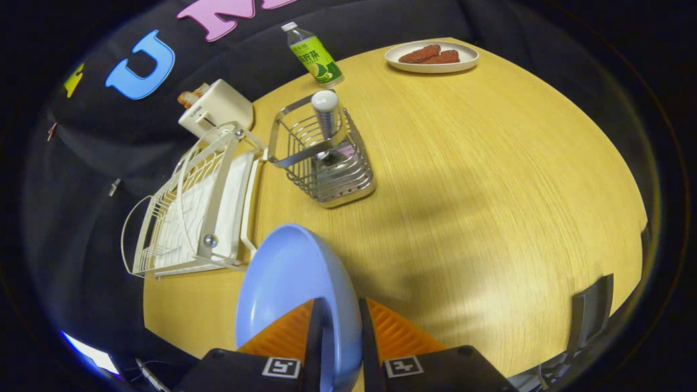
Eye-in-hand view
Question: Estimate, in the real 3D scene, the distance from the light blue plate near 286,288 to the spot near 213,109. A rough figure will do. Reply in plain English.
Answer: They're about 43 cm apart.

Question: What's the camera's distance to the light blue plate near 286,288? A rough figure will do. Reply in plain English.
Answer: It's 20 cm away.

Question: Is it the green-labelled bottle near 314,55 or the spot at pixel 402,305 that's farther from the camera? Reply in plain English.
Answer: That's the green-labelled bottle near 314,55.

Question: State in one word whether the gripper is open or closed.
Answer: Closed

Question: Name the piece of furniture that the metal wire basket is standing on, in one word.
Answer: Table

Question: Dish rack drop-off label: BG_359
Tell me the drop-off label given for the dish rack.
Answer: The drop-off label for the dish rack is BG_359.

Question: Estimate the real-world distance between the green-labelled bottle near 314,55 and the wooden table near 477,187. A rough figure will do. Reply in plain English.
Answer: I'd say 39 cm.

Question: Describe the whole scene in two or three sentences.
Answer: A gripper with orange fingers is at a light blue plate over a pale wooden table. A white dish rack, a metal wire basket, a white container, a green-labelled bottle and a white dish with reddish-brown food are arranged on the table. Dark fabric with large colourful letters is behind it.

